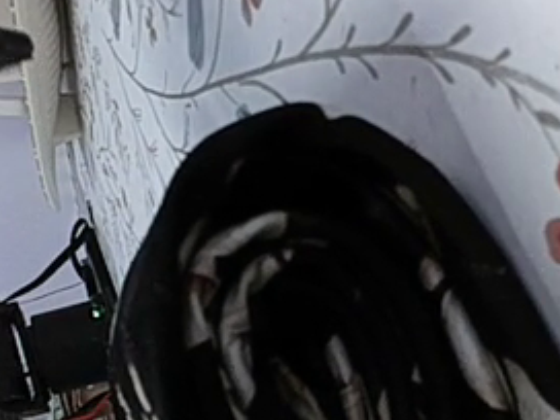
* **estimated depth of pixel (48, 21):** 40 centimetres
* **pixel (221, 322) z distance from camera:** 8 centimetres
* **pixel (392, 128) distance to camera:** 9 centimetres
